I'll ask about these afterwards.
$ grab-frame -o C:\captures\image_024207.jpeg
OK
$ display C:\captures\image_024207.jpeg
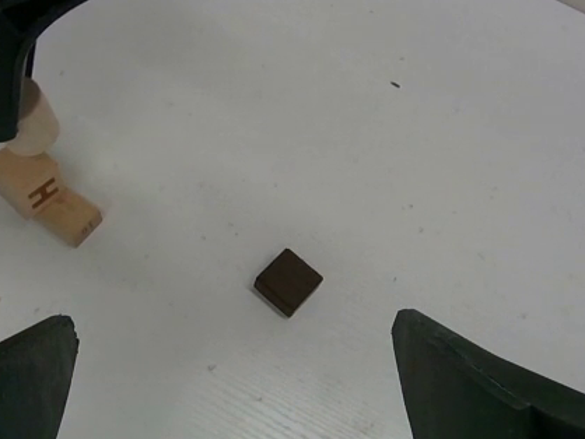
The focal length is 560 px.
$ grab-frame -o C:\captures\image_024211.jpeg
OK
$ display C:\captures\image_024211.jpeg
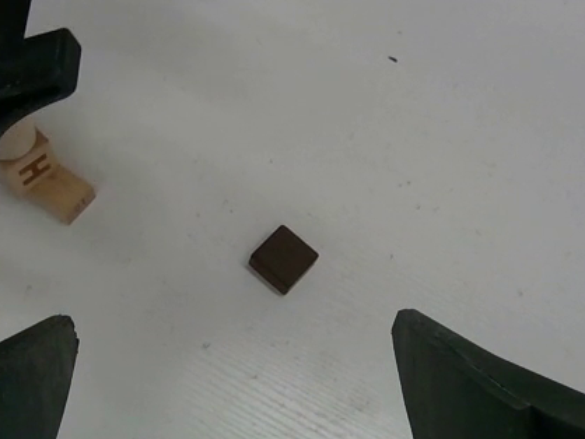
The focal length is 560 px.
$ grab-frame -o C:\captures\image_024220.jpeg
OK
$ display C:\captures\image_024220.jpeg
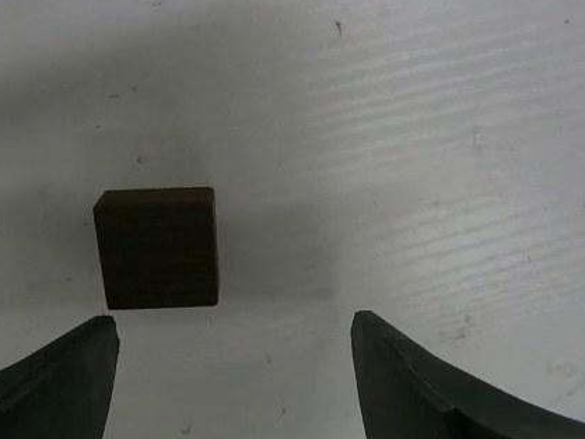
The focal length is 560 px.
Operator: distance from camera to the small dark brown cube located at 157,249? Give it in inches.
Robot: 5.6 inches
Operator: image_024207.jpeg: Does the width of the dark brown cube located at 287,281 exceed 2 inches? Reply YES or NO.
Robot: NO
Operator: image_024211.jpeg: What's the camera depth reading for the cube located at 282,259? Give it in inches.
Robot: 12.7 inches
